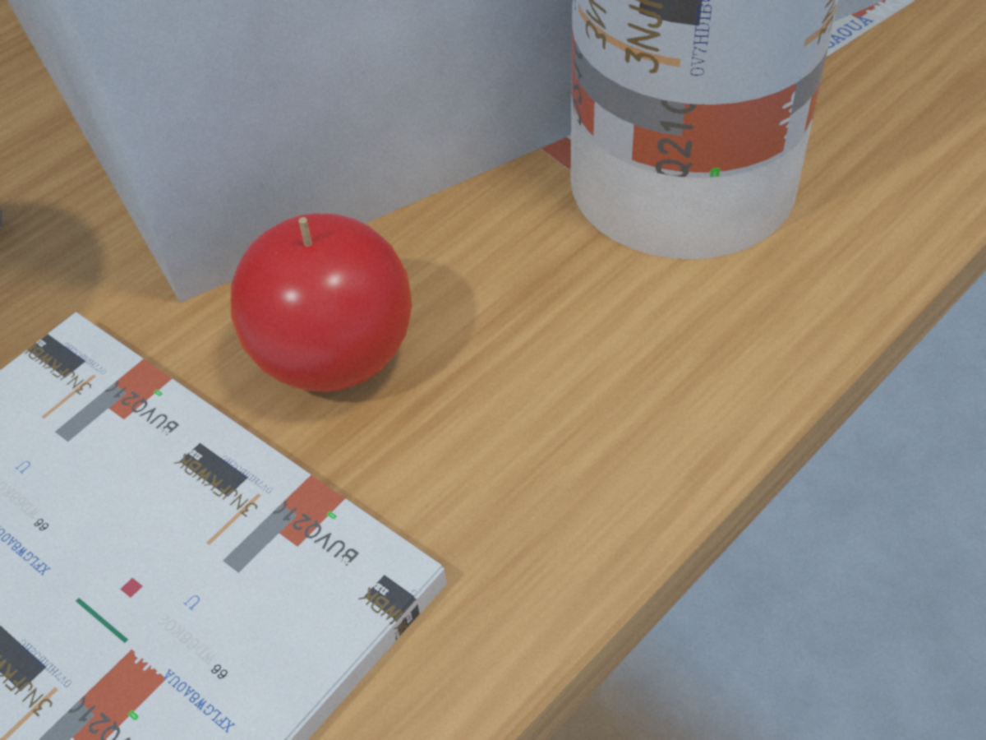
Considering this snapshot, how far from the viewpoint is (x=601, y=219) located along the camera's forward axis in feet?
1.441

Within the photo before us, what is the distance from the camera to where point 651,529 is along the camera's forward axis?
36.3 cm

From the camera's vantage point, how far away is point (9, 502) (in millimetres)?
366

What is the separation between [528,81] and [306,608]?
0.720 ft

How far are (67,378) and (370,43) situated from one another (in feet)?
0.501

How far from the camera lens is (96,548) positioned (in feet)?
1.163

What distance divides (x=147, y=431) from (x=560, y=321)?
14.6 centimetres

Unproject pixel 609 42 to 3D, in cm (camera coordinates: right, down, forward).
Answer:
(3.7, -10.5, 37.7)

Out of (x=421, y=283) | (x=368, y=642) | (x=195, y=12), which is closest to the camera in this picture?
(x=368, y=642)

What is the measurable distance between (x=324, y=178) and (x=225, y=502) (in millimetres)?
129

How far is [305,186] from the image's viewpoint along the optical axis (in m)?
0.424

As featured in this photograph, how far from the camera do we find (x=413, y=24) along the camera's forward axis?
400 mm

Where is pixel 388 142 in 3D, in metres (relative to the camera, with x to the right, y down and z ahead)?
(-0.038, -0.083, 0.430)

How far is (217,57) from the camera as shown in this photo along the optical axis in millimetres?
369

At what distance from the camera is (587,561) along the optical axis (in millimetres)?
356

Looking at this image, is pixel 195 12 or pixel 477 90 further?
pixel 477 90

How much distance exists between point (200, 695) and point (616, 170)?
8.75 inches

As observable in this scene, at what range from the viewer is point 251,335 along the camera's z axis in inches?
14.61

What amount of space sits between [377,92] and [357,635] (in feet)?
0.623

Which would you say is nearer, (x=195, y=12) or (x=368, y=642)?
(x=368, y=642)

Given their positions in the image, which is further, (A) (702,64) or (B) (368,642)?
(A) (702,64)

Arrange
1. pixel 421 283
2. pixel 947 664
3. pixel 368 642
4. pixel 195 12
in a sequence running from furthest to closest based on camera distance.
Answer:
pixel 947 664 → pixel 421 283 → pixel 195 12 → pixel 368 642

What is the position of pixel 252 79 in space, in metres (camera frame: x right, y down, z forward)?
(-0.078, -0.094, 0.381)
